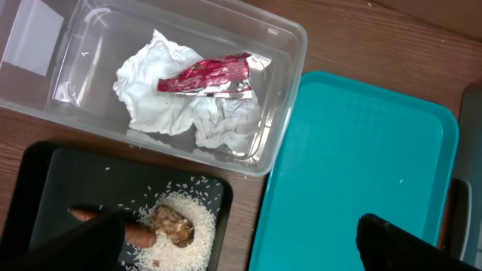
Operator: By how much, and which way, is the teal tray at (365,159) off to the side of the gripper? Round it.
Robot: Right 0.21 meters.
Operator: Is the red wrapper less than 0.1 meters from where the fingers end?
Robot: No.
Operator: In gripper-forward terms, how far away is the teal tray from the tips? Round it.
Robot: 0.28 meters.
